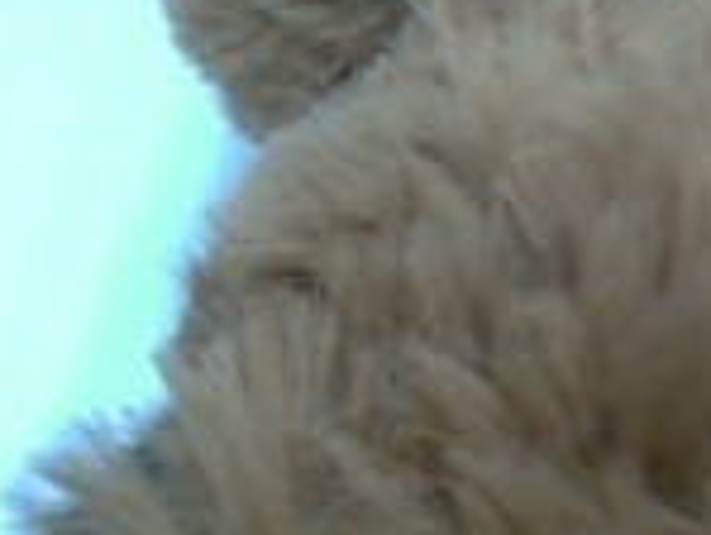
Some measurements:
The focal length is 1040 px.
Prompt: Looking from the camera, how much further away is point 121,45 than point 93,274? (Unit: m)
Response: 0.037

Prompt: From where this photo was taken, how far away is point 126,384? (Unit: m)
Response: 0.208

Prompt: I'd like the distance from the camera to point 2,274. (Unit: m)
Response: 0.230

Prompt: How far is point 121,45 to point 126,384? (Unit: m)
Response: 0.091

